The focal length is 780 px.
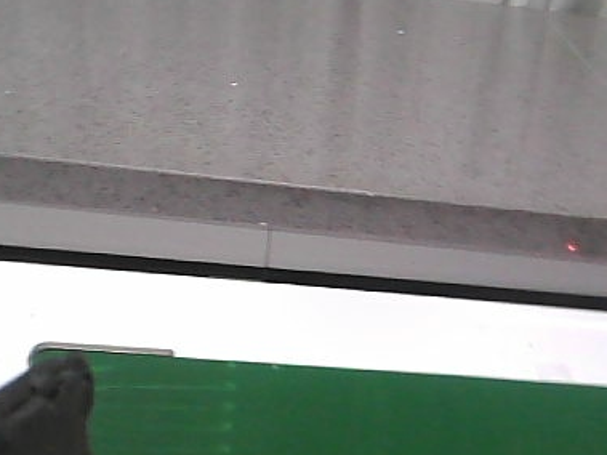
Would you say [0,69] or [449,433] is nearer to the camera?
[449,433]

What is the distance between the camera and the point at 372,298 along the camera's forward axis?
0.649m

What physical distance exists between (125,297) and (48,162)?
0.377 ft

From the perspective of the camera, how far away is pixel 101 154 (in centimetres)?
60.9

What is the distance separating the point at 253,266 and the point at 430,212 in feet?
0.508

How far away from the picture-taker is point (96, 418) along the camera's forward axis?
1.389 ft

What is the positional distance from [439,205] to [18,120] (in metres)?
0.337

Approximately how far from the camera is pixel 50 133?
626mm

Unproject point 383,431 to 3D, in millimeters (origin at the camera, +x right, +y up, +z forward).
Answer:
(44, -113, 434)

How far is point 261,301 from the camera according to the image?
0.630m

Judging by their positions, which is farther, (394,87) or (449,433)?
(394,87)

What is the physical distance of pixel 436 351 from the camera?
601 mm

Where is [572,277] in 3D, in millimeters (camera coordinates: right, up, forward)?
(232, -43, 662)

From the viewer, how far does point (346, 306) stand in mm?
635

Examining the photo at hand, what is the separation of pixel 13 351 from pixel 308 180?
241 millimetres

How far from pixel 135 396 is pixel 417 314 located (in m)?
0.270

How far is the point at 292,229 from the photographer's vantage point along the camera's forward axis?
62.8cm

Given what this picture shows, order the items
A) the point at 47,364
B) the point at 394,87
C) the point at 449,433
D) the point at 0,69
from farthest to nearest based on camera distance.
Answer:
the point at 394,87 → the point at 0,69 → the point at 449,433 → the point at 47,364

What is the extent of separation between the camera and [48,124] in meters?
0.642

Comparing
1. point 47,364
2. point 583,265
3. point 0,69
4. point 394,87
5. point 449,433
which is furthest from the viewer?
point 394,87

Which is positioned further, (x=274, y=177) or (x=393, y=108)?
(x=393, y=108)

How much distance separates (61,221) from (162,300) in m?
0.101

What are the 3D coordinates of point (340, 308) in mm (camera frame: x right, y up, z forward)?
(30, -65, 634)
